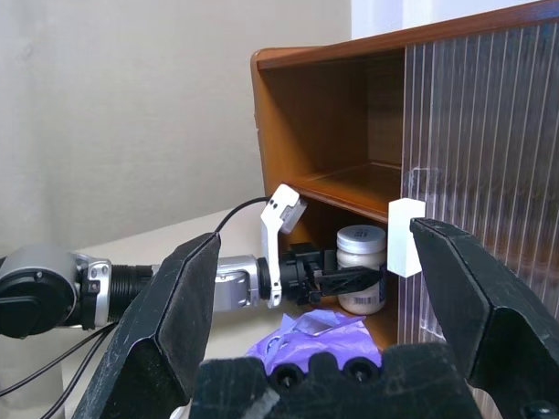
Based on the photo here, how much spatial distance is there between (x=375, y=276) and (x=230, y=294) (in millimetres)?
141

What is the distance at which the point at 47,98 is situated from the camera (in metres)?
0.583

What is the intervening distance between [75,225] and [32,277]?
0.446m

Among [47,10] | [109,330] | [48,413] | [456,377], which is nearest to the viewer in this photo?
[456,377]

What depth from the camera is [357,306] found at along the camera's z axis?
0.368m

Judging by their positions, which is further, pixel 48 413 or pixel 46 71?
pixel 46 71

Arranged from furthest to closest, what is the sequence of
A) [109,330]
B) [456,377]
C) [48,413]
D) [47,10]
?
[47,10] > [109,330] > [48,413] > [456,377]

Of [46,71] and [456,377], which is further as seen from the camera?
[46,71]

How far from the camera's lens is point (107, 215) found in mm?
691

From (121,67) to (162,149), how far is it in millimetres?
165

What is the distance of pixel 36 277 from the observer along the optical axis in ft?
0.866

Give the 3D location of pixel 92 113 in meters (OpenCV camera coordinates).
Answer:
(-0.334, -0.171, 0.628)

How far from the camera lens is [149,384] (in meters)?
0.067

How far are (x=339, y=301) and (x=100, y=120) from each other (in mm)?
531

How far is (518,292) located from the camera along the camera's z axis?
0.231 ft

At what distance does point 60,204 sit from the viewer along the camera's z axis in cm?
63.9

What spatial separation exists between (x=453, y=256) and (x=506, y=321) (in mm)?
19

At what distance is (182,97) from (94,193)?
25.1 cm

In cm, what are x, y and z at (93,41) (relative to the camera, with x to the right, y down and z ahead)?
(-31.7, -28.7, 59.7)

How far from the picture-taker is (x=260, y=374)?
0.060 m

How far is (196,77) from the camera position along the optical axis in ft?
2.302

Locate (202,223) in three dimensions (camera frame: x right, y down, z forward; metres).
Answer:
(-0.162, 0.029, 0.749)

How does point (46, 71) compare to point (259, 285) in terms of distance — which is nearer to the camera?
point (259, 285)
